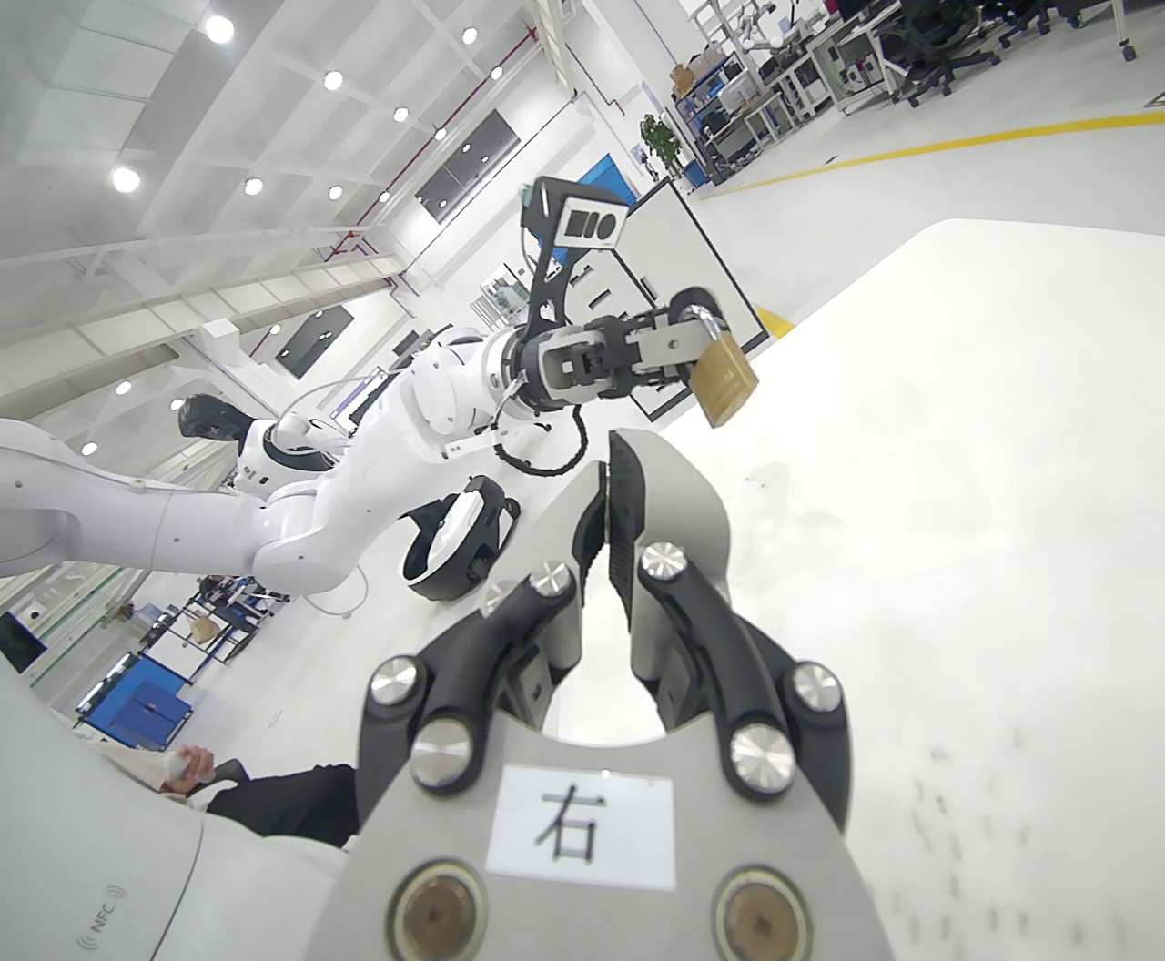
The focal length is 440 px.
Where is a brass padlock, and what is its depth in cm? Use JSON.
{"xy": [722, 381], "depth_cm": 22.8}
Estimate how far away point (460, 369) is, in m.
0.35
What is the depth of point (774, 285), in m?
2.58
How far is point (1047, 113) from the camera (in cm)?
177.8
